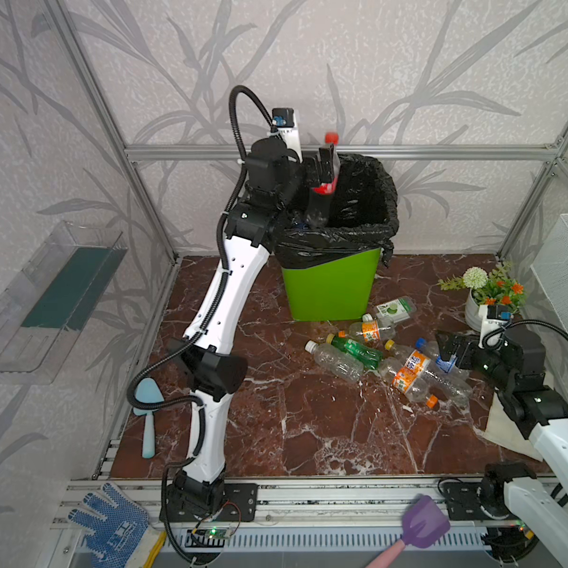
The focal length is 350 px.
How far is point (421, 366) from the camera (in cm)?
90.4
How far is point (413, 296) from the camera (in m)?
1.128
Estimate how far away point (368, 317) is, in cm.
102.0
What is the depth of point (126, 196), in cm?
102.0
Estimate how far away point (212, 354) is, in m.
0.508
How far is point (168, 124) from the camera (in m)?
0.932
